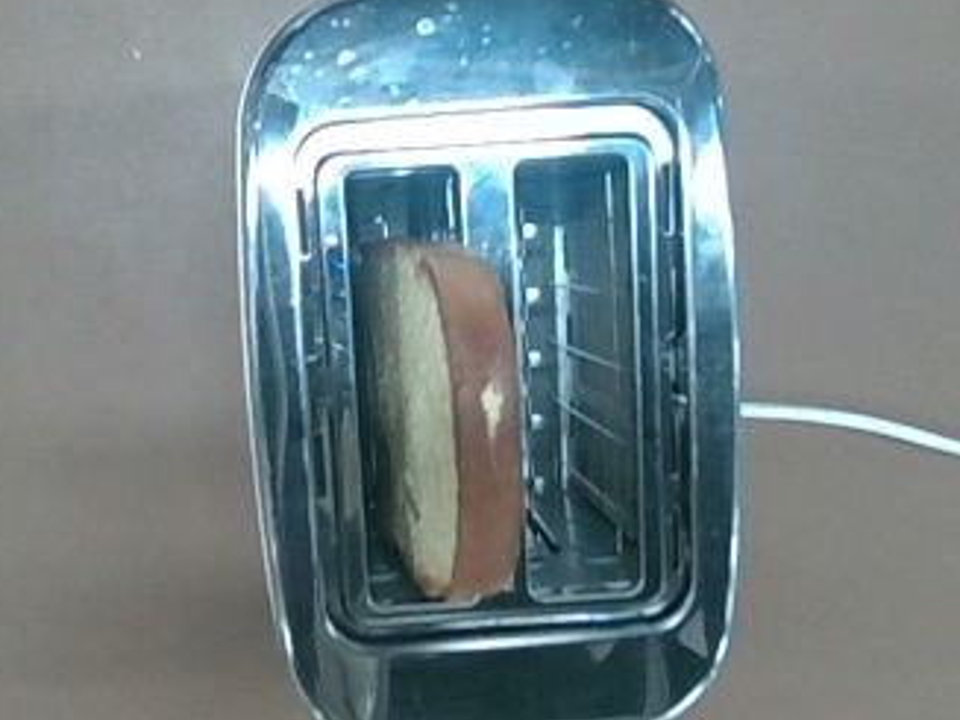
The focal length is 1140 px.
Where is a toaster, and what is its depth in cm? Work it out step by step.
Position in the image: (488, 57)
Edge pixels: (248, 378), (735, 353)
Span in the image = sqrt((735 - 248)^2 + (378 - 353)^2) = 488 px
Physical span: about 15.3 cm
Depth = focal length * physical span / span in the image = 1140 * 15.3 / 488 = 35.7 cm
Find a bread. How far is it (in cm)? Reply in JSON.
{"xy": [433, 418], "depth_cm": 32.6}
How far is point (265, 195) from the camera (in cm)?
35.1
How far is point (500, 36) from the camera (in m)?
0.34
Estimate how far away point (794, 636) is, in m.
0.55
